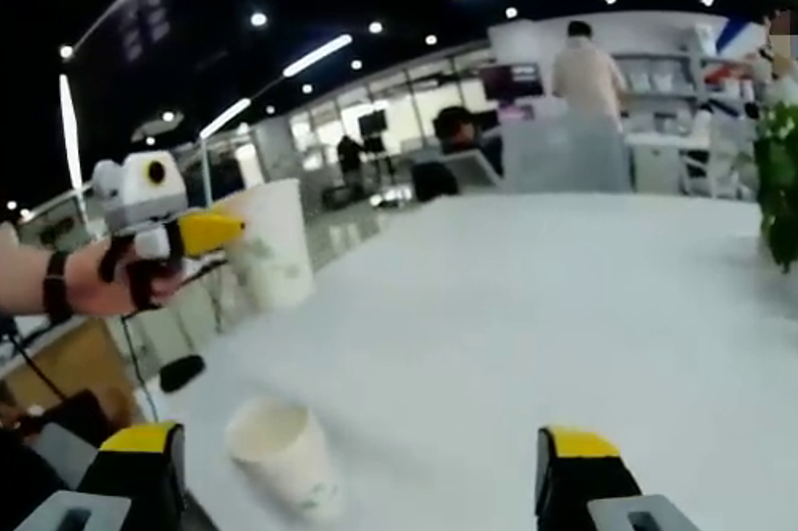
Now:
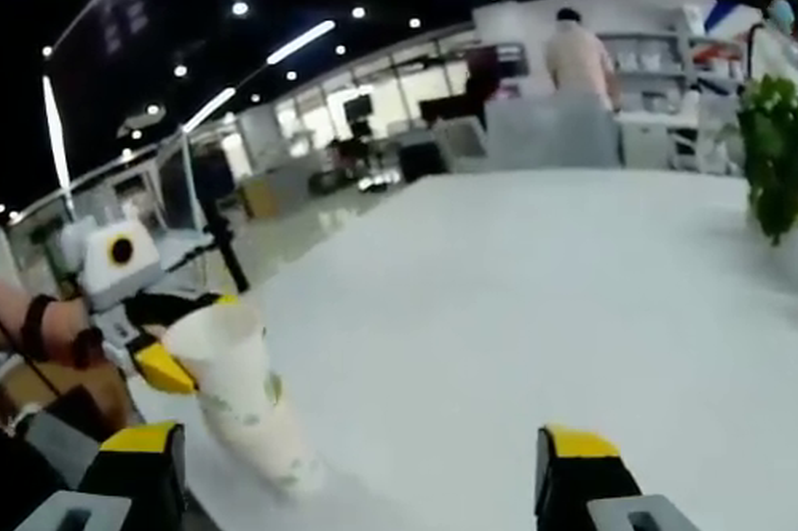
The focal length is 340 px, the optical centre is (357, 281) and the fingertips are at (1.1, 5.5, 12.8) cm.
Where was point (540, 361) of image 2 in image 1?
[550, 384]
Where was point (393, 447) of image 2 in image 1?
[403, 465]
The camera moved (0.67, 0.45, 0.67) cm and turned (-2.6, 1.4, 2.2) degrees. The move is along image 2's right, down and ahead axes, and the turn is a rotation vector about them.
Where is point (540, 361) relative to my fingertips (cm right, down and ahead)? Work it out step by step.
In image 1: (550, 384)
Lens distortion: too large to triangulate
Depth ≈ 31.6 cm
Right of the camera ≈ 19.4 cm
Down from the camera ≈ 8.5 cm
From the fingertips = (right, down, depth) − fingertips = (19.4, 8.5, 31.6) − (1.1, 5.5, 12.8) = (18.3, 3.0, 18.8) cm
Would closing now pinch that exact spot? no
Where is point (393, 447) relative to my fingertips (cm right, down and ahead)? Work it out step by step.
In image 1: (403, 465)
Lens distortion: too large to triangulate
Depth ≈ 28.6 cm
Right of the camera ≈ 3.4 cm
Down from the camera ≈ 15.4 cm
From the fingertips = (right, down, depth) − fingertips = (3.4, 15.4, 28.6) − (1.1, 5.5, 12.8) = (2.3, 9.9, 15.8) cm
Would closing now pinch that exact spot? no
